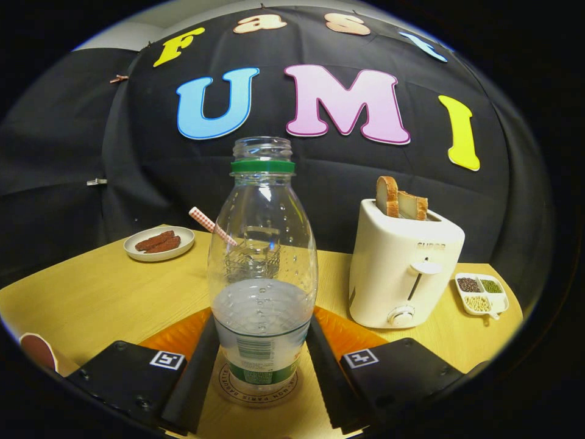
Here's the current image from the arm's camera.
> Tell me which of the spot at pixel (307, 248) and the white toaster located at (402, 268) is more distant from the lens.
The white toaster located at (402, 268)
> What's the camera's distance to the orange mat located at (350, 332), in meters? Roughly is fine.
0.10m
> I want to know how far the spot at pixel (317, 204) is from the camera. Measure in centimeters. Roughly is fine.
53cm
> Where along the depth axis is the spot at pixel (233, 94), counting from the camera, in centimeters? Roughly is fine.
48cm
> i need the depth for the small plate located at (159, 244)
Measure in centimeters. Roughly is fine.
42cm
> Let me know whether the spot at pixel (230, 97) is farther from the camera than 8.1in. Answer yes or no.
Yes
